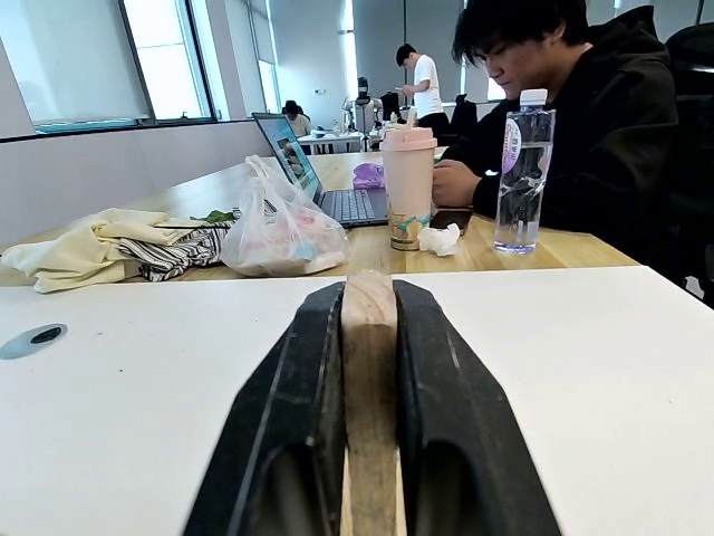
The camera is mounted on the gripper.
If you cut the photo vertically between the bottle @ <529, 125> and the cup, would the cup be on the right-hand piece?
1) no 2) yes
1) no
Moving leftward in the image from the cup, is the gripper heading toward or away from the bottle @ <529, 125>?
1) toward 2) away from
2) away from
